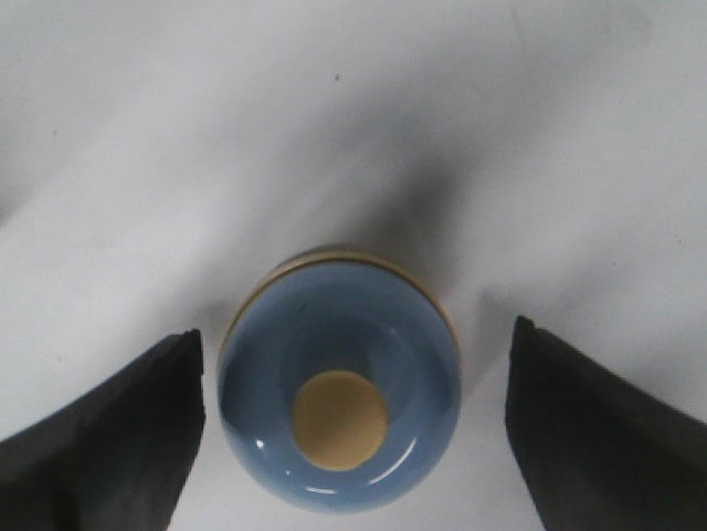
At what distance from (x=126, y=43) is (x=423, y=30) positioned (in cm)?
8.0

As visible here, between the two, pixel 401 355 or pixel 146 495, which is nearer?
pixel 146 495

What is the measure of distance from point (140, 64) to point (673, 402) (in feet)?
0.567

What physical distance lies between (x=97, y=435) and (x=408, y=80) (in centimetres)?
11.3

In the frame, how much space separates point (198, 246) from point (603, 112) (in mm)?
117

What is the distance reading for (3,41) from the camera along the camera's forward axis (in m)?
0.147

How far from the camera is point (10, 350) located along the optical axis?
152mm

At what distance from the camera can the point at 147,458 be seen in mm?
90

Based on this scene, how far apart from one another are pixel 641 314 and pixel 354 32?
110mm

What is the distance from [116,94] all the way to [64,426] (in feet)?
0.329

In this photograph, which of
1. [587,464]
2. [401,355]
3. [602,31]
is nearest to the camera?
[587,464]

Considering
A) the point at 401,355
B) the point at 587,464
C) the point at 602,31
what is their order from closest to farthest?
the point at 587,464
the point at 401,355
the point at 602,31

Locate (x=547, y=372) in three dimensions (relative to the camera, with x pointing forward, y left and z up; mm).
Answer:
(99, -35, -24)

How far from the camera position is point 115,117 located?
0.148 m

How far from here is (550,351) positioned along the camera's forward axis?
0.100 meters

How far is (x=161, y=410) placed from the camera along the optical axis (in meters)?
0.096

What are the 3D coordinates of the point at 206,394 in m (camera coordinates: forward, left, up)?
(0.153, 0.042, -0.043)

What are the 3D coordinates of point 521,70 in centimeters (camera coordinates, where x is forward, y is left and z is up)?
(14.7, -4.5, 4.6)

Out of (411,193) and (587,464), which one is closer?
(587,464)

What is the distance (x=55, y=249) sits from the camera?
150 mm

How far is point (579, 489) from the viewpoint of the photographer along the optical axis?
8.8 cm

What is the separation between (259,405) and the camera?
11.5 centimetres

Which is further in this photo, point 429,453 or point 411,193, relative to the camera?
point 411,193
